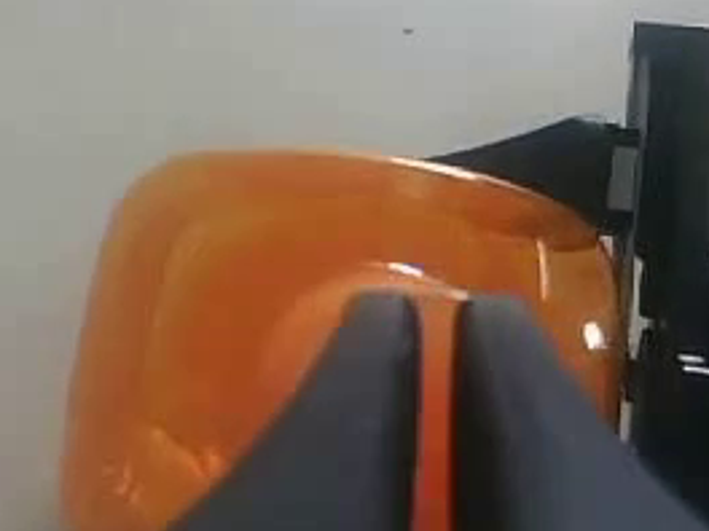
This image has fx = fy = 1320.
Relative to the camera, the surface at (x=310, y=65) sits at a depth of 52.3 cm.
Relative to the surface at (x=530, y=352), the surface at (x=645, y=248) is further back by 17.3 cm.
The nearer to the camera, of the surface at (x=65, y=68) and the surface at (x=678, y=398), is the surface at (x=678, y=398).
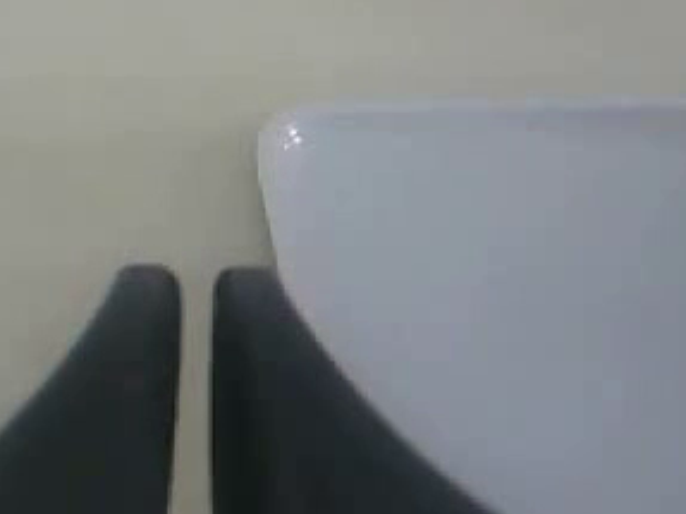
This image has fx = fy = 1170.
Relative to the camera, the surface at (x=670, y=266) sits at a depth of 41.9 cm.
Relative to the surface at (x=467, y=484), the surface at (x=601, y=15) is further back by 20.8 cm.
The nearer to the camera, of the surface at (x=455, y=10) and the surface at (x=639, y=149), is the surface at (x=639, y=149).
